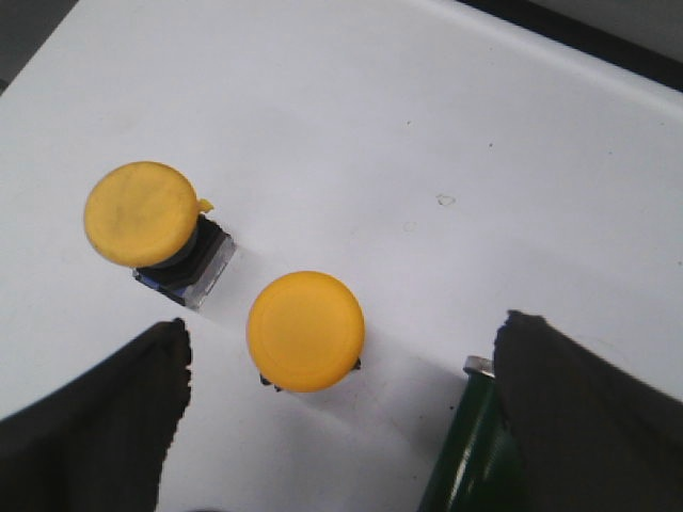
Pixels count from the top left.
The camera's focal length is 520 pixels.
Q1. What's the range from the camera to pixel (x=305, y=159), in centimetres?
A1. I'd say 26.9 cm.

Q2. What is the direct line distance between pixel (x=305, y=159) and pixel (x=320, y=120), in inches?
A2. Somewhere around 1.0 in.

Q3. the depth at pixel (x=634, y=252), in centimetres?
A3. 25.8 cm, roughly.

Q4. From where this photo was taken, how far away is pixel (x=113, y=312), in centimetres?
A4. Looks like 24.2 cm.

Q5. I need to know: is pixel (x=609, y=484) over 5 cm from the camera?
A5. Yes.

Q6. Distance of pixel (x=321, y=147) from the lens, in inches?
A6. The depth is 10.7 in.

